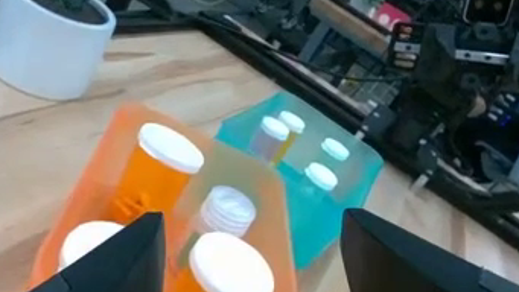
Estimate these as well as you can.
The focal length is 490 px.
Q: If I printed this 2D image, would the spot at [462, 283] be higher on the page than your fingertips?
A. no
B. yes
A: A
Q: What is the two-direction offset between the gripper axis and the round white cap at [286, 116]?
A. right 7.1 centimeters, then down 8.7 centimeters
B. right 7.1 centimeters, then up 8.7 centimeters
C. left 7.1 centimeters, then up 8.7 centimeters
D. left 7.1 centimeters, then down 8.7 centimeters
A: A
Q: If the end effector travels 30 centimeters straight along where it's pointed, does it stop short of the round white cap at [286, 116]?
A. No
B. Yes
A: B
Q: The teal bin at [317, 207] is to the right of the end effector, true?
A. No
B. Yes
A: B
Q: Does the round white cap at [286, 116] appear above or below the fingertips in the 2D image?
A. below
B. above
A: B
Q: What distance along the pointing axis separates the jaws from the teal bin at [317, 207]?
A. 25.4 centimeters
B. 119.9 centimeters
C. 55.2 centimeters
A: A
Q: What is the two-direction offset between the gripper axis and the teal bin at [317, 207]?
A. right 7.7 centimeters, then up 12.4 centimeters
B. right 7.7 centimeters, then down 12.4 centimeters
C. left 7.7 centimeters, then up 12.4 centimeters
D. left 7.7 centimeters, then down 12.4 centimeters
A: B
